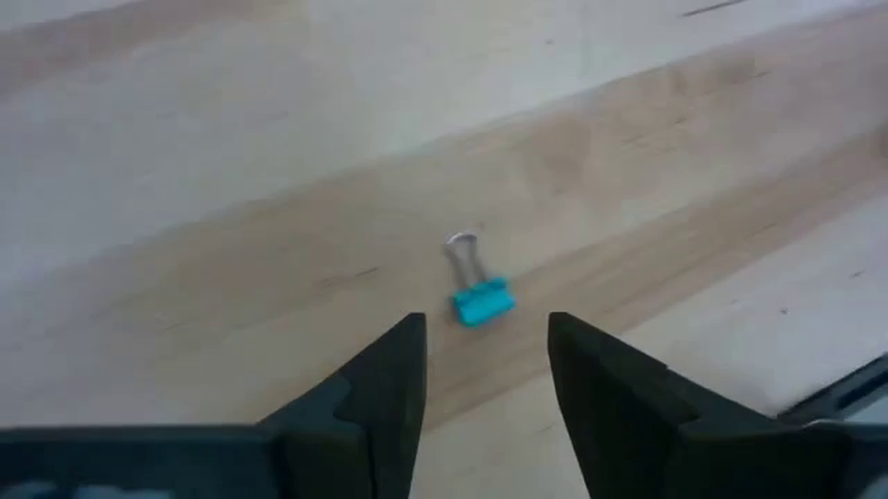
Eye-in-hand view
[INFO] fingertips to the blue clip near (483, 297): 17 millimeters
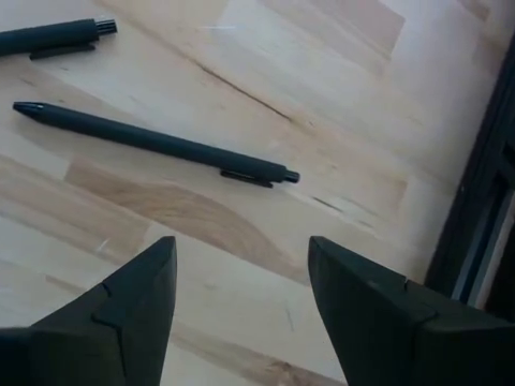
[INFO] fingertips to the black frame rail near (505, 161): 195 millimeters
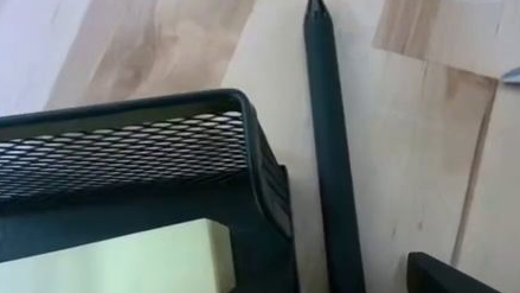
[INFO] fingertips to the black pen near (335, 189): 24 millimeters
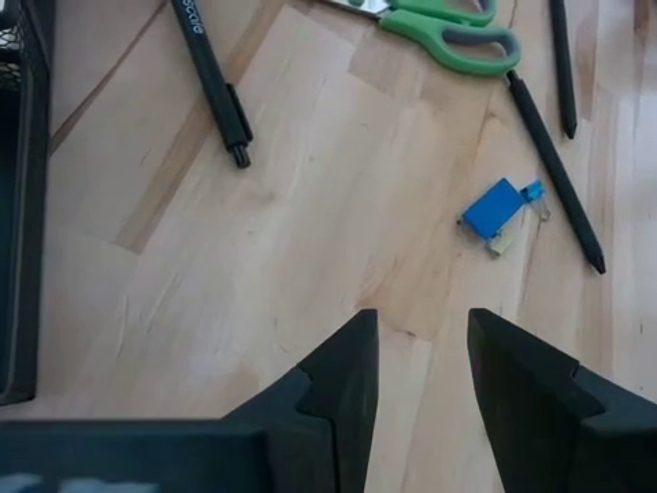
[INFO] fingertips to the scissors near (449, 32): 230 millimeters
